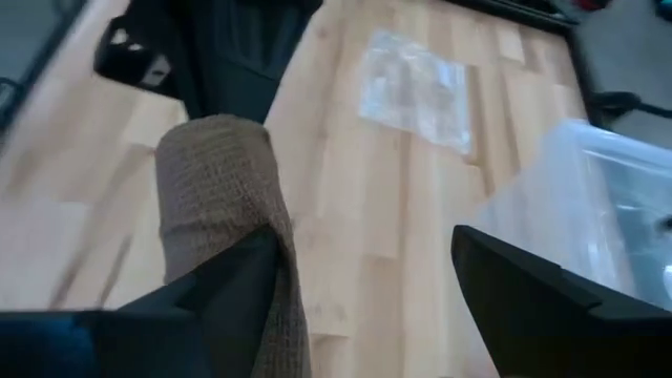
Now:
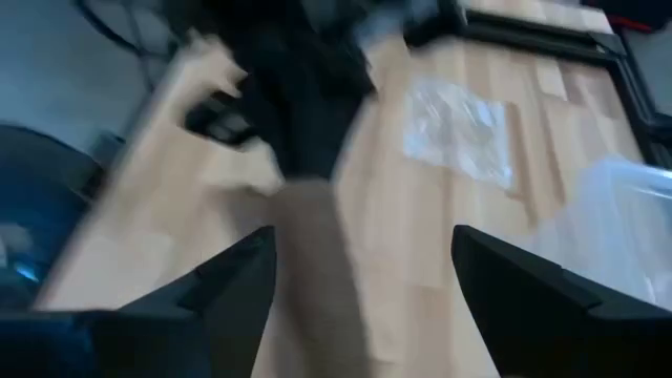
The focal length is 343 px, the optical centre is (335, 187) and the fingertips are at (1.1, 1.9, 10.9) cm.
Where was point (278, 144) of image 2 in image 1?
[188, 76]
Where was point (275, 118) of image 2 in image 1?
[178, 34]
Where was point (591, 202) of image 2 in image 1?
[552, 167]
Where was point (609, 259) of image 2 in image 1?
[566, 228]
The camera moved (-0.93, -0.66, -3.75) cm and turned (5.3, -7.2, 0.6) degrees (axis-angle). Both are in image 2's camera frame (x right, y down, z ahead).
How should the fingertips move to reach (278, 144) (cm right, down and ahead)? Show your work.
Match in image 1: (188, 76)
Lens distortion: small
Corrected for the turn = (188, 76) rotated by (-5.3, 7.2, -0.6) degrees = (239, 115)
Disparity in x = 239 − 278 = -39 px
Pixels from centre = 239 − 335 = -96 px
Depth = (focal length × move right − pixels from centre × move ahead) / disparity = (343 × (-0.93) − (-96) × (-3.75)) / (-39) = (-318.99 − 360) / (-39) = -678.99 / (-39) = 17.4 cm
Right of the camera = (x − centre x) × depth / focal length = (278 − 335) × 17.4 / 343 = -2.9 cm
Down from the camera = (y − centre y) × depth / focal length = (144 − 187) × 17.4 / 343 = -2.2 cm
Offset = (right, down, depth) − fingertips = (-2.9, -2.2, 17.4) − (1.1, 1.9, 10.9) = (-4.0, -4.1, 6.5) cm
Would closing now pinch that exact spot? no
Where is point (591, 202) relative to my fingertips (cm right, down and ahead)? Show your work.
Match in image 1: (552, 167)
Lens distortion: small
Corrected for the turn = (552, 167) rotated by (-5.3, 7.2, -0.6) degrees = (617, 196)
Disparity in x = 617 − 591 = 26 px
Pixels from centre = 617 − 335 = 282 px
Depth = (focal length × move right − pixels from centre × move ahead) / disparity = (343 × (-0.93) − 282 × (-3.75)) / 26 = (-318.99 − (-1057.5)) / 26 = 738.51 / 26 = 28.4 cm
Right of the camera ≈ 21.5 cm
Down from the camera ≈ 1.2 cm
Offset = (right, down, depth) − fingertips = (21.5, 1.2, 28.4) − (1.1, 1.9, 10.9) = (20.4, -0.7, 17.5) cm
Would closing now pinch that exact spot? no
